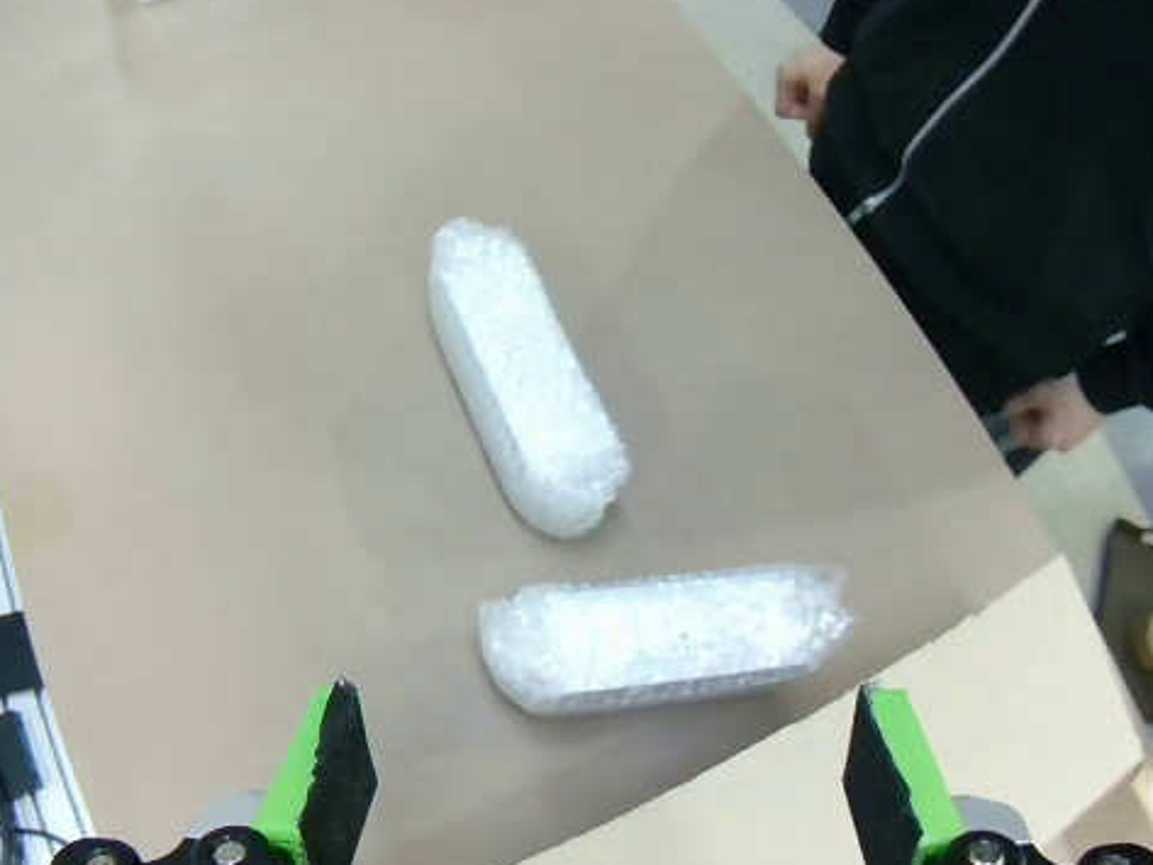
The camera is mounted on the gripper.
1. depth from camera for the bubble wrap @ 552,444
42.9 cm
